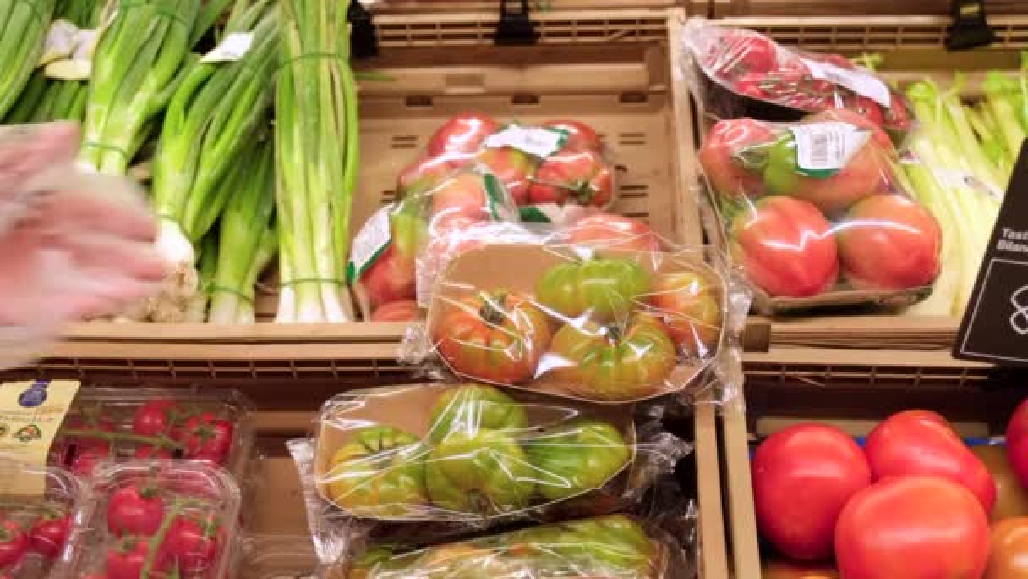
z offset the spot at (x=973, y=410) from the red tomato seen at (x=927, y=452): 0.15m.
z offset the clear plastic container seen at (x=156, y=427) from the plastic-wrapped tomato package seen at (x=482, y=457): 0.16m.
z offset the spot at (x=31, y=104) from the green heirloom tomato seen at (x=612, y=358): 0.37m.
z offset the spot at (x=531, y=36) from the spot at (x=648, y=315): 0.44m.
